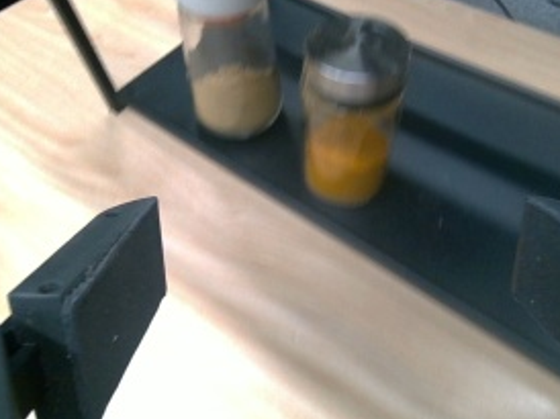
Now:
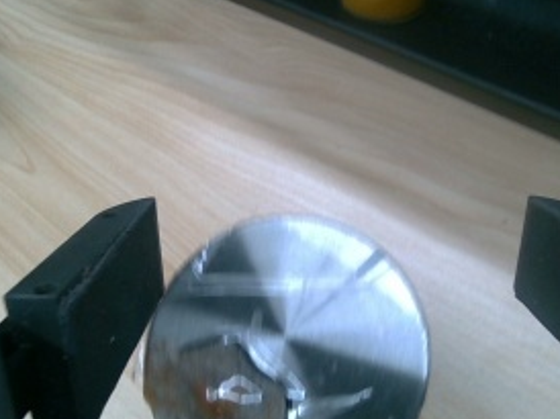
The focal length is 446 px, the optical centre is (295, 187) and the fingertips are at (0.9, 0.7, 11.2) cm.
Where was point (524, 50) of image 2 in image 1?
[470, 239]
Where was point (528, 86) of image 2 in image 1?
[471, 283]
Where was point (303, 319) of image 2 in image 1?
out of view
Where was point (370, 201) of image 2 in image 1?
[320, 403]
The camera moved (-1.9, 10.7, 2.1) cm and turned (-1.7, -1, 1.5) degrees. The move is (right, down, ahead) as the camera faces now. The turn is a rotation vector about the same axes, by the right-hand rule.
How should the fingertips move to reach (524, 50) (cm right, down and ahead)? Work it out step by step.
Match in image 1: (470, 239)
Lens distortion: small
Without the rotation = (470, 239) rotated by (1.7, 1, -1.5) degrees = (480, 221)
Parallax in y = 221 - 50 = 171 px
Pixels from centre = 221 - 187 = 34 px
Depth = (focal length * move down - pixels from centre * move ahead) / parallax = (446 * 10.7 - 34 * 2.1) / 171 = (4772.2 - 71.4) / 171 = 4700.8 / 171 = 27.5 cm
Right of the camera ~ 14.2 cm
Down from the camera ~ -8.6 cm
From the fingertips = (right, down, depth) - fingertips = (14.2, -8.6, 27.5) - (0.9, 0.7, 11.2) = (13.3, -9.3, 16.3) cm
Would the fingertips close on that exact spot? no
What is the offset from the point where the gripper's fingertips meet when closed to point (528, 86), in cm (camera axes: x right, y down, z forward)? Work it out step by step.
Match in image 1: (471, 283)
Lens distortion: small
Without the rotation = (471, 283) rotated by (1.7, 1, -1.5) degrees = (481, 265)
Parallax in y = 265 - 86 = 179 px
Pixels from centre = 265 - 187 = 78 px
Depth = (focal length * move down - pixels from centre * move ahead) / parallax = (446 * 10.7 - 78 * 2.1) / 179 = (4772.2 - 163.8) / 179 = 4608.4 / 179 = 25.7 cm
Right of the camera = (x - centre x) * depth / focal length = (528 - 295) * 25.7 / 446 = 13.4 cm
Down from the camera = (y - centre y) * depth / focal length = (86 - 187) * 25.7 / 446 = -5.8 cm
From the fingertips = (right, down, depth) - fingertips = (13.4, -5.8, 25.7) - (0.9, 0.7, 11.2) = (12.5, -6.5, 14.5) cm
Would the fingertips close on that exact spot? no
